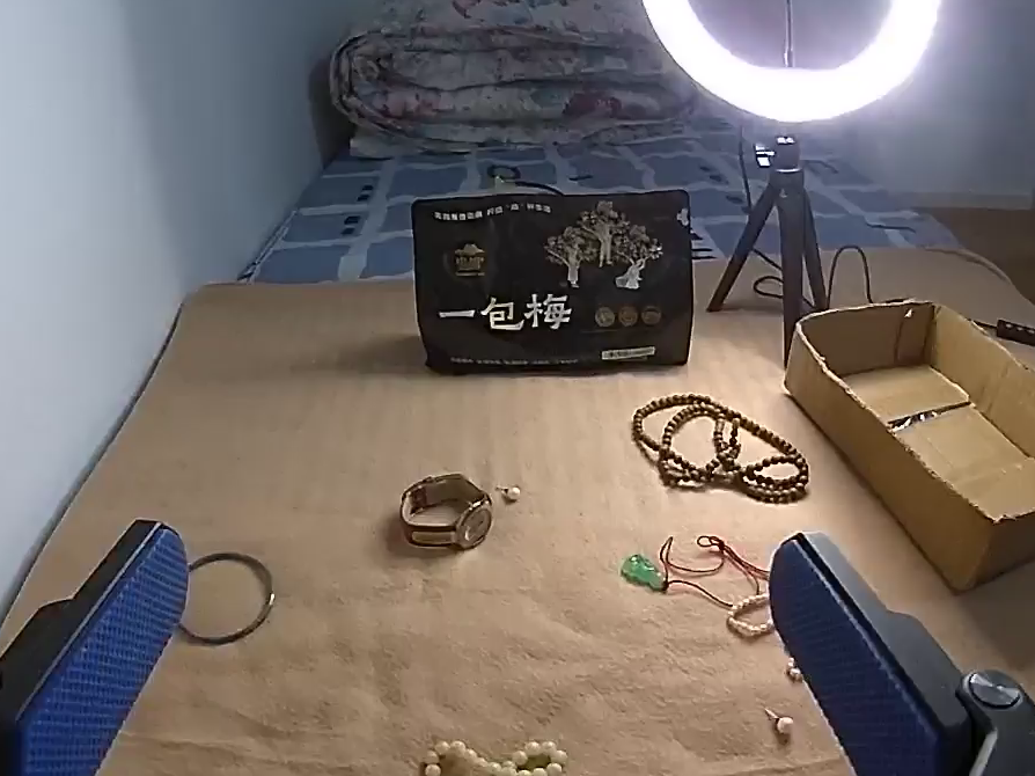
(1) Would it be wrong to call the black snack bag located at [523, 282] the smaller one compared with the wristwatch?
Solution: yes
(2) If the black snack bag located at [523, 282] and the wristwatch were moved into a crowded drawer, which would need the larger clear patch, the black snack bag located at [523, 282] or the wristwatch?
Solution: the black snack bag
